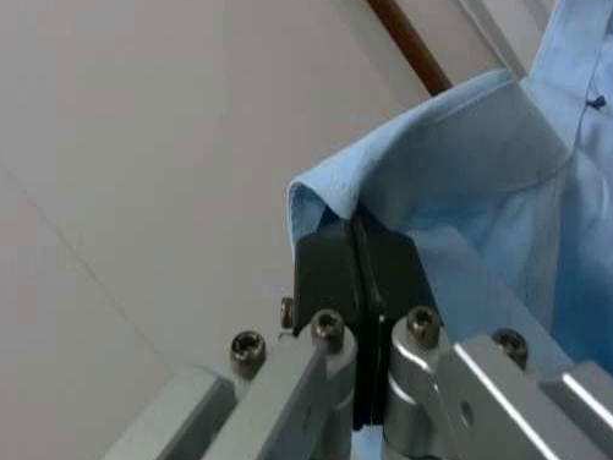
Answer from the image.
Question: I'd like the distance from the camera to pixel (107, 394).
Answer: Roughly 0.515 m from the viewpoint.

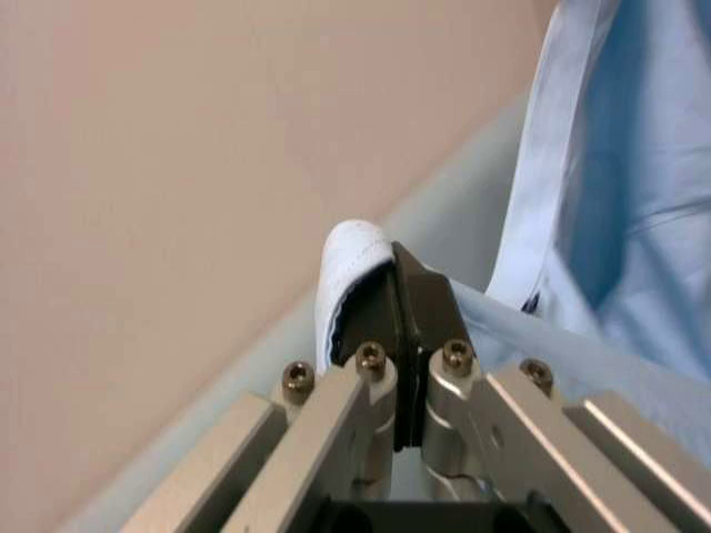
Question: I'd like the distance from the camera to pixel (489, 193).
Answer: Roughly 0.659 m from the viewpoint.

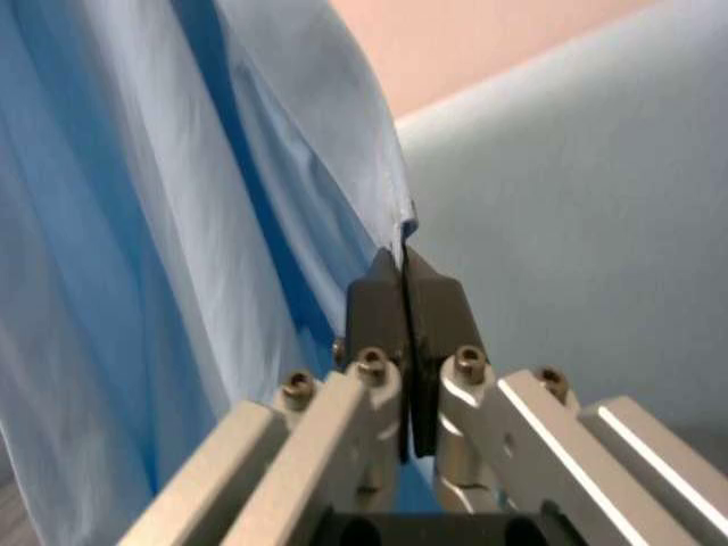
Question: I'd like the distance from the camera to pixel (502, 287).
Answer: Roughly 0.517 m from the viewpoint.

